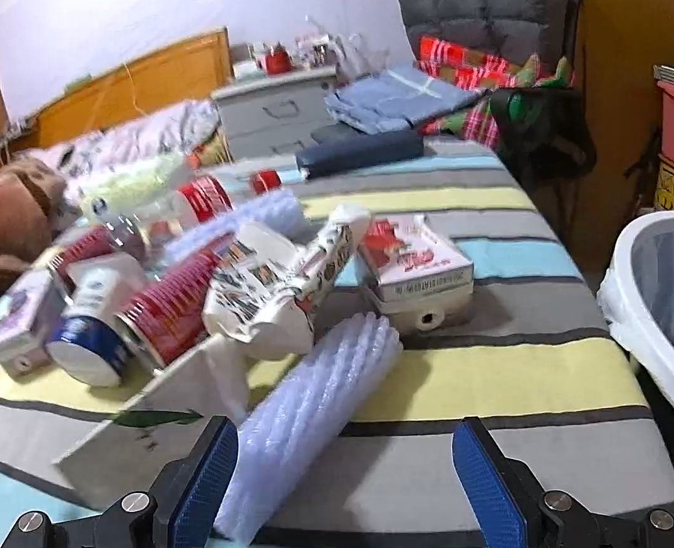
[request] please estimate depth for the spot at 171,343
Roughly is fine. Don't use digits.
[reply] Seventeen centimetres.
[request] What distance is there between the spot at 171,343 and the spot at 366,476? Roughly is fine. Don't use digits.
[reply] Eleven centimetres.
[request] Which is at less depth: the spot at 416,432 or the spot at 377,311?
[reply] The spot at 416,432.
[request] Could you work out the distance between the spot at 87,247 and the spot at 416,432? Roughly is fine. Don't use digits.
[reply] Twenty-nine centimetres.
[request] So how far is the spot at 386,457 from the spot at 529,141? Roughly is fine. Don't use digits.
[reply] Seventy-five centimetres.
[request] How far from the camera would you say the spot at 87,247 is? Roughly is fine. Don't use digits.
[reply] Twenty-eight centimetres.
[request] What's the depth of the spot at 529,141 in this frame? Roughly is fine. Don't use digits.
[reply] Sixty-nine centimetres.
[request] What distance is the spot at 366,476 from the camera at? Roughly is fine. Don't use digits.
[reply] Thirteen centimetres.
